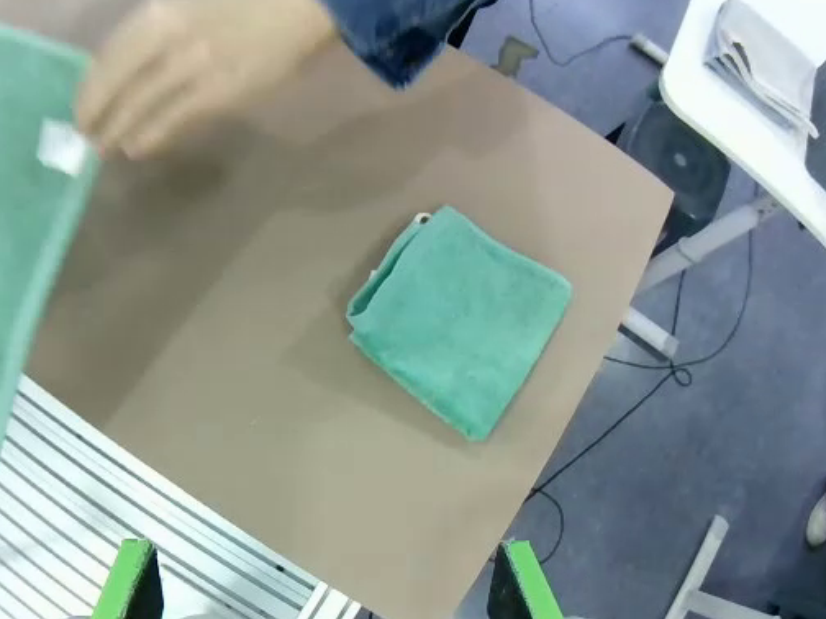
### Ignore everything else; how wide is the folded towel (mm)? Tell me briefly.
Roughly 180 millimeters.

